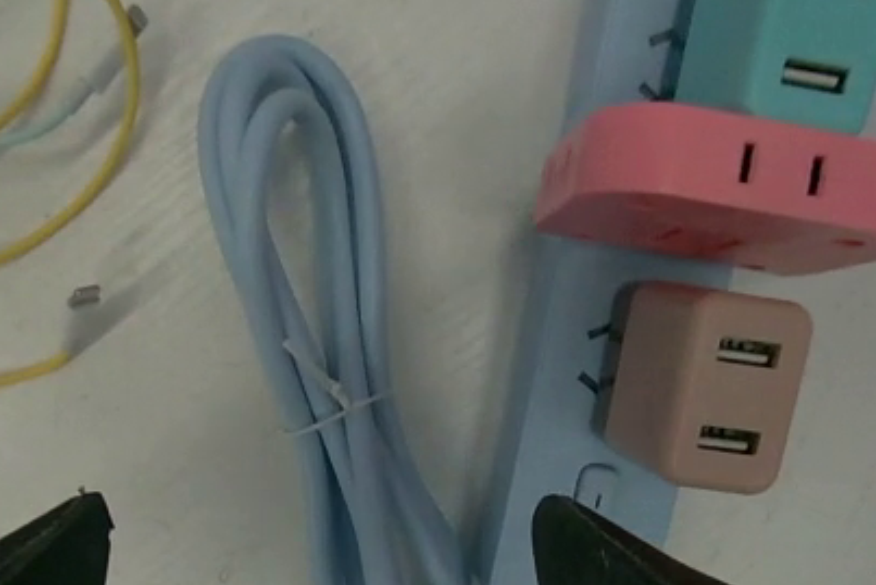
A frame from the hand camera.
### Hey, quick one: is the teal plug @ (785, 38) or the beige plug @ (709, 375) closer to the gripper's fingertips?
The beige plug

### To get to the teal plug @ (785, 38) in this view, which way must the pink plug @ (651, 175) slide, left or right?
Right

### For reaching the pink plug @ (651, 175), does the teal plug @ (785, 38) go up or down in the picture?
Down

